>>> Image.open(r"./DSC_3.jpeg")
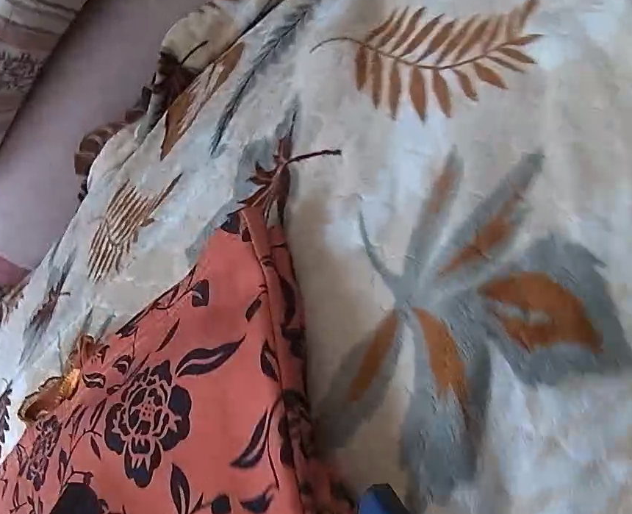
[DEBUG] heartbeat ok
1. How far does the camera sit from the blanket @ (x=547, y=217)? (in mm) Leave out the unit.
175
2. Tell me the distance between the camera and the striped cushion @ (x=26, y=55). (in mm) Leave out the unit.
475
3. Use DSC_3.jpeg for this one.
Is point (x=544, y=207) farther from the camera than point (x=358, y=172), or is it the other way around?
point (x=358, y=172)
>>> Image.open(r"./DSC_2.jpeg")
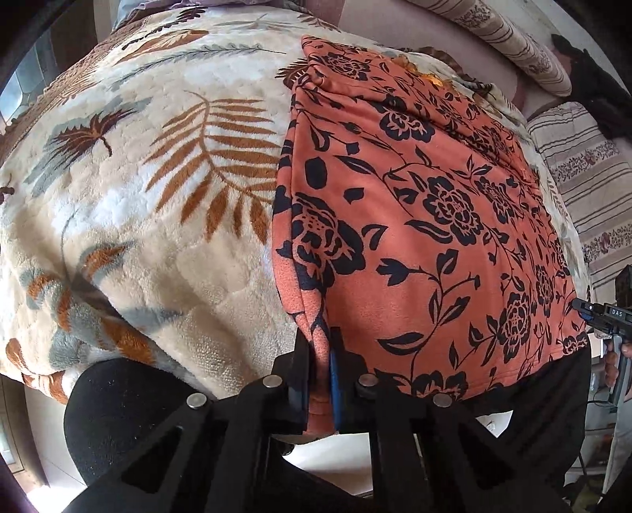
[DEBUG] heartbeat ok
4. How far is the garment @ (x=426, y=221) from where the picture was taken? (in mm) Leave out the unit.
169
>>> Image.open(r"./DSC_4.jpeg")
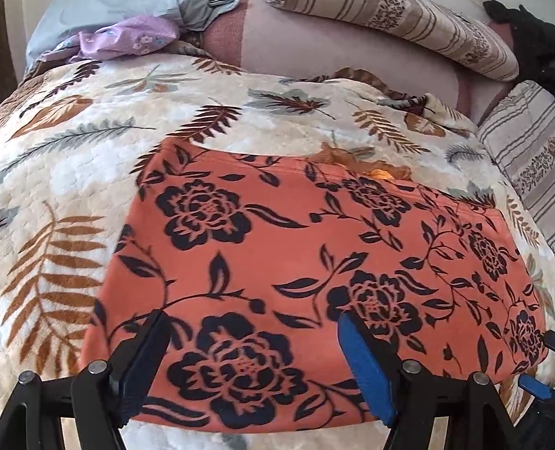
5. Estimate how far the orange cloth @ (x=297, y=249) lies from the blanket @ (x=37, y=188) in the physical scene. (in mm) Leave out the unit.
288
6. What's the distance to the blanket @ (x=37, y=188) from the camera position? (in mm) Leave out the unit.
205
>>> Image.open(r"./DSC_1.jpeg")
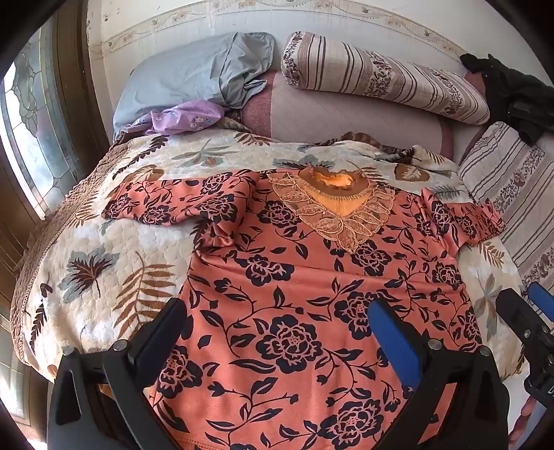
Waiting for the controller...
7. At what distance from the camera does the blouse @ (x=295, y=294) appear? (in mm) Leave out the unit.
270
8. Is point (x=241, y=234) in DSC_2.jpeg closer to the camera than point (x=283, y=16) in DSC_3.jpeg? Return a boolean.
true
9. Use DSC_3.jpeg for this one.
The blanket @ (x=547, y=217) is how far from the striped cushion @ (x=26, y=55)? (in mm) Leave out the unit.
613
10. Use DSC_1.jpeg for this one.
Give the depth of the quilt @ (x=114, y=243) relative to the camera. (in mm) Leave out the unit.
314
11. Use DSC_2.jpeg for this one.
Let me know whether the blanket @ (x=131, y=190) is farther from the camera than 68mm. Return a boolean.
true
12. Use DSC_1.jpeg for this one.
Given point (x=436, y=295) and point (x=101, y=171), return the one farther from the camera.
point (x=101, y=171)
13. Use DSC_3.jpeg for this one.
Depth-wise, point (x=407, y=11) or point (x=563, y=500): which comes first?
point (x=563, y=500)
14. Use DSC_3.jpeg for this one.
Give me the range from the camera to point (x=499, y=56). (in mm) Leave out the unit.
243
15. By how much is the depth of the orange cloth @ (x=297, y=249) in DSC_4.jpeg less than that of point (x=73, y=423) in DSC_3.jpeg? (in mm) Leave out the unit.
85
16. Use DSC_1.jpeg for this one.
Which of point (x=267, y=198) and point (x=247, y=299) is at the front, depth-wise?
point (x=247, y=299)
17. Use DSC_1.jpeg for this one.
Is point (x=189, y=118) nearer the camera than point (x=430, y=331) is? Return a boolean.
false
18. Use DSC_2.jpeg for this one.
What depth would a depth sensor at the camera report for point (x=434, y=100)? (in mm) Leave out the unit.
267
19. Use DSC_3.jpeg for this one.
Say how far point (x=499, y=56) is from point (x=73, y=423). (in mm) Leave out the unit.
386
